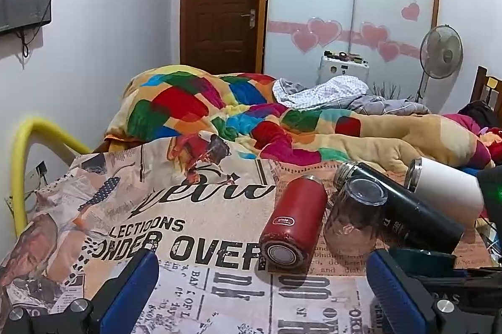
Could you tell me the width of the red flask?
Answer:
0.062 meters
